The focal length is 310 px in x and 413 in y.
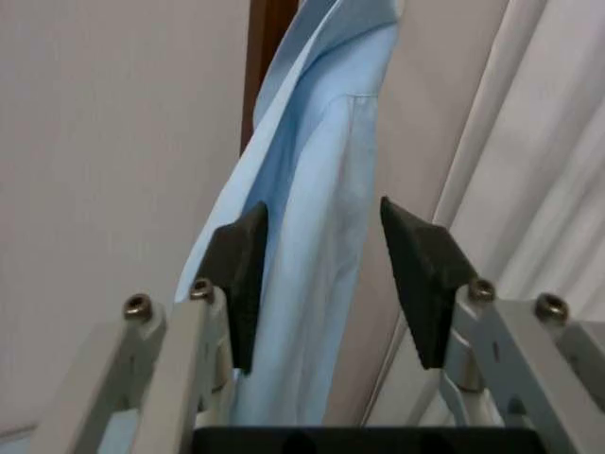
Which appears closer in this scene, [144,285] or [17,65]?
[17,65]

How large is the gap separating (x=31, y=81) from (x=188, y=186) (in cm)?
18.4

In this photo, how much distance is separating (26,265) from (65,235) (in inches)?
2.30

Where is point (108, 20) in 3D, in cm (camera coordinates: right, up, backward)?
(-20.8, 17.0, -33.1)

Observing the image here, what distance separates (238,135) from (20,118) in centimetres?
24.2

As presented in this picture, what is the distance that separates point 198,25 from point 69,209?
24.0 centimetres

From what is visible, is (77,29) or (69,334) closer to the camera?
(77,29)

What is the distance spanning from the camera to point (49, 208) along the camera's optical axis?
0.380m

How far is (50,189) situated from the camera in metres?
0.371

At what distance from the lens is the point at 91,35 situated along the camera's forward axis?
0.329m

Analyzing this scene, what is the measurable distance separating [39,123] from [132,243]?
0.499 feet

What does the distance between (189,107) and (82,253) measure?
0.700 ft

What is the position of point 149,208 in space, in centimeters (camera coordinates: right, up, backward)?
(-20.7, 2.1, -42.5)

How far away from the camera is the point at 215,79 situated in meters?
0.396

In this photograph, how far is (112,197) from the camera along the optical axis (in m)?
0.401

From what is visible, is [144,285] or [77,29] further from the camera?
[144,285]

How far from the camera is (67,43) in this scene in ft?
1.061

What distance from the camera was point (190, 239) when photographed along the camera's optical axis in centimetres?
47.2

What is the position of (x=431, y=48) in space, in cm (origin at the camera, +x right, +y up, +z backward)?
(22.2, 22.7, -51.1)

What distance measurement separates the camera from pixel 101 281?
0.446 m

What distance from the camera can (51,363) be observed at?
47.7cm
